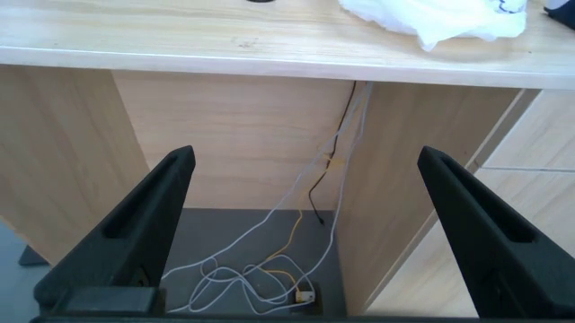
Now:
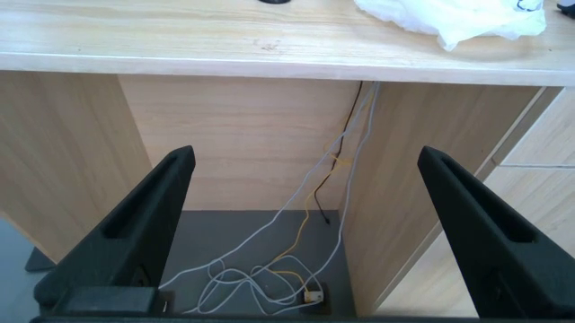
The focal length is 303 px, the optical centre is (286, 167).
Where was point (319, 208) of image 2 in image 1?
[313, 208]
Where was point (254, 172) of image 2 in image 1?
[248, 171]
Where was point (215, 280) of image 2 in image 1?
[207, 278]
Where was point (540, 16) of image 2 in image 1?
[521, 18]
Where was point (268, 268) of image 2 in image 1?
[260, 267]
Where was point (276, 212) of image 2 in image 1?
[269, 211]
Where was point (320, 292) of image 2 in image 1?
[311, 293]
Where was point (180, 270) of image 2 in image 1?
[172, 267]
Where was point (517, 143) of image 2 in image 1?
[499, 144]
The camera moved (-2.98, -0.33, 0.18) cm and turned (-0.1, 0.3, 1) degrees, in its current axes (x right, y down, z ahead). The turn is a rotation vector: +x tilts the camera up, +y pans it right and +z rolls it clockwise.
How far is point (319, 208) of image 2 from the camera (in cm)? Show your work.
Same point in image 1: (313, 208)
Lens distortion: small
With the camera's turn undone = (313, 208) rotated by (0.1, -0.3, -1) degrees = (312, 207)
Disparity in x = 312 − 319 = -7 px, too small to triangulate
Depth ≈ 137.5 cm
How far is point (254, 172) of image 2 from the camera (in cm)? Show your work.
Same point in image 1: (248, 171)
Lens distortion: small
With the camera's turn undone = (248, 171) rotated by (0.1, -0.3, -1) degrees = (246, 171)
Disparity in x = 246 − 254 = -8 px, too small to triangulate
Depth ≈ 120.4 cm
